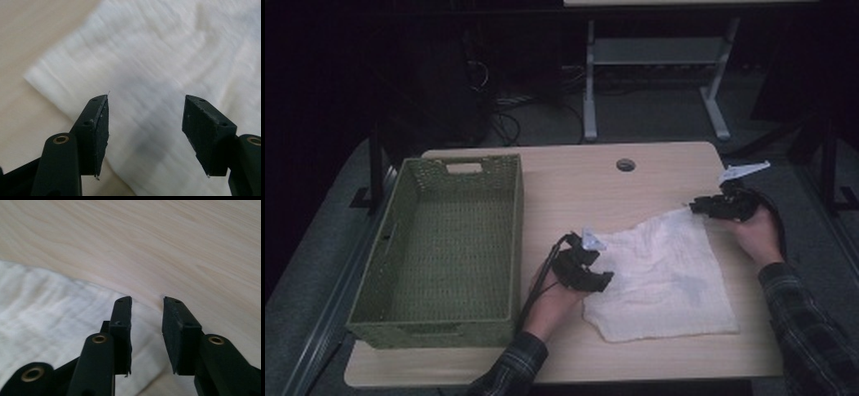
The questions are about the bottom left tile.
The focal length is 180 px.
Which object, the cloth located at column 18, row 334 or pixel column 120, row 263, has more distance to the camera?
pixel column 120, row 263
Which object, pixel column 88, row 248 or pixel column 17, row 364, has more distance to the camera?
pixel column 88, row 248
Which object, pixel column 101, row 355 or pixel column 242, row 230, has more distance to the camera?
pixel column 242, row 230
